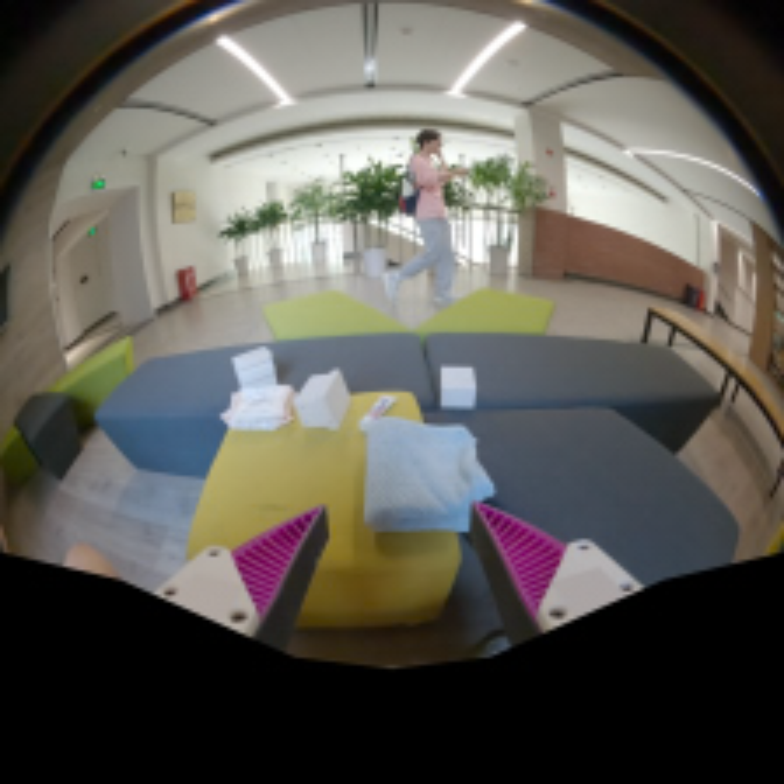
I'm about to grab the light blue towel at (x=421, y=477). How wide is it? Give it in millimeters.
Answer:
About 174 mm.
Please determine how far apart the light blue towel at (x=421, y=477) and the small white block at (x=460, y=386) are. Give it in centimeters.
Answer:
About 31.0 cm.
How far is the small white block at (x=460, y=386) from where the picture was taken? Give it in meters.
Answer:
About 0.697 m.
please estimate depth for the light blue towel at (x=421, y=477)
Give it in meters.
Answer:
About 0.444 m.
